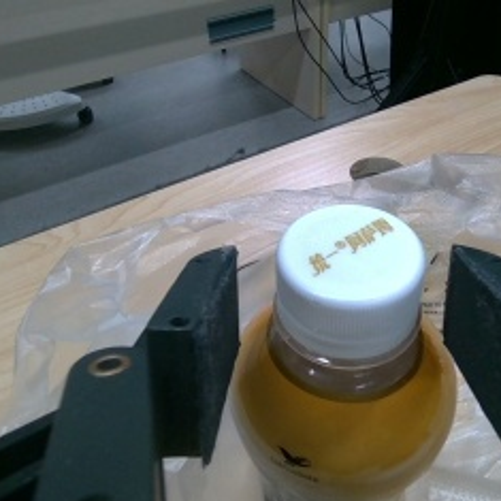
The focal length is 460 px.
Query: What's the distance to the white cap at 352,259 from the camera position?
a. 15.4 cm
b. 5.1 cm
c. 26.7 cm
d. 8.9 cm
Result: d.
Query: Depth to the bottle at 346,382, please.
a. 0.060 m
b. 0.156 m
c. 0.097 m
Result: c.
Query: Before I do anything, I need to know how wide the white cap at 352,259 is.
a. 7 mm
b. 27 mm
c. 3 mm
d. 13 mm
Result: b.
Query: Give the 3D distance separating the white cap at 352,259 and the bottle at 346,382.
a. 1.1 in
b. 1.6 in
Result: a.
